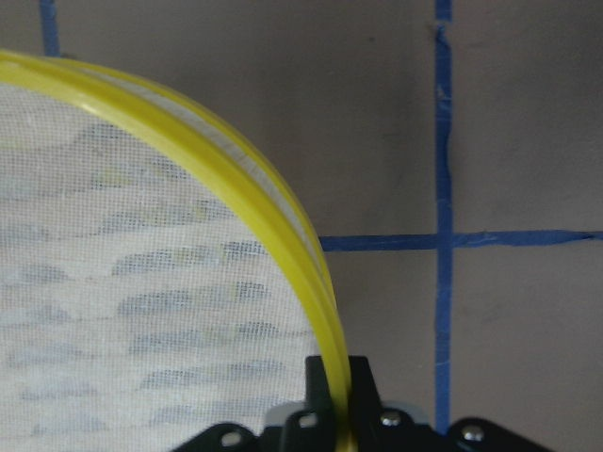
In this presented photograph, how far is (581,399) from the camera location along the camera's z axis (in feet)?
0.962

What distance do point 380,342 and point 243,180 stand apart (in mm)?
211

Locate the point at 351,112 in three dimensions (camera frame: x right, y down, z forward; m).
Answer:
(0.030, -0.070, 0.269)

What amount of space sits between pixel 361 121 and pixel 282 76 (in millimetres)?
55

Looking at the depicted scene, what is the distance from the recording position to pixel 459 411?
29.8 centimetres

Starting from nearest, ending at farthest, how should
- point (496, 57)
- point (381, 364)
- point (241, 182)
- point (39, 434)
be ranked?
point (241, 182) < point (39, 434) < point (496, 57) < point (381, 364)

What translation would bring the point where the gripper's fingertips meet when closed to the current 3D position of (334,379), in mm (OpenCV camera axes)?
(-3, -12, -32)

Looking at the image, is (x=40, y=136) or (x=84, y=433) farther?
(x=84, y=433)

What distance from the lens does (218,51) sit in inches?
10.48

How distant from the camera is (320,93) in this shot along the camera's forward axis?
268 millimetres

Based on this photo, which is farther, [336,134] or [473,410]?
[473,410]

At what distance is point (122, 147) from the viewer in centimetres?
14.3

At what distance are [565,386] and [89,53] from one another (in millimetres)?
376

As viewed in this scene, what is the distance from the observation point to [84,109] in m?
0.105

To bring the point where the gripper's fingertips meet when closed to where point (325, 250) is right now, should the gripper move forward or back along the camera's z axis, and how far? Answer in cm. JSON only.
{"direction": "forward", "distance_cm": 12.3}

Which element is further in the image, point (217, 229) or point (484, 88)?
point (484, 88)

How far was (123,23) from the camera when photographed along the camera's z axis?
0.265 m

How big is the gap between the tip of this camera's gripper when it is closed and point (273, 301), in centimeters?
3.8

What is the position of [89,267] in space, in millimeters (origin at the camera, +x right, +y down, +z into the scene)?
(-77, 15, 157)

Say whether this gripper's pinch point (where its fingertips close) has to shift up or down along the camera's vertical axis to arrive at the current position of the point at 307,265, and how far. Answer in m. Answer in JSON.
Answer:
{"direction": "up", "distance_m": 0.047}

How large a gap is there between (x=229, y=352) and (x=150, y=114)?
9.6 cm

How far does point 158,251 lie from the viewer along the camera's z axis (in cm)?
15.6

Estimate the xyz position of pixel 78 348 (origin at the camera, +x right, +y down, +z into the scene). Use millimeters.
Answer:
(-86, 47, 168)

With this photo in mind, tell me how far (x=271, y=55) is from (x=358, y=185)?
0.312ft

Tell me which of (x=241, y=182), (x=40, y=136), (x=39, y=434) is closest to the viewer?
(x=241, y=182)

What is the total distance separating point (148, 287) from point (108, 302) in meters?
0.016

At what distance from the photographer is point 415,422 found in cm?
11.4
